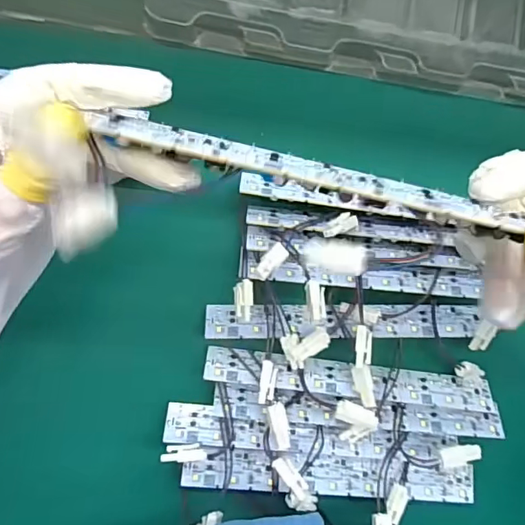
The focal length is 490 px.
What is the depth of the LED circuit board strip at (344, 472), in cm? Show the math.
Opposite edges: (181, 467), (473, 483)
Actual size: about 19.0 cm
Apparent size = sqrt((473 - 181)^2 + (483 - 467)^2) = 292 px
Depth = focal length * actual size / apparent size = 490 * 19.0 / 292 = 31.9 cm
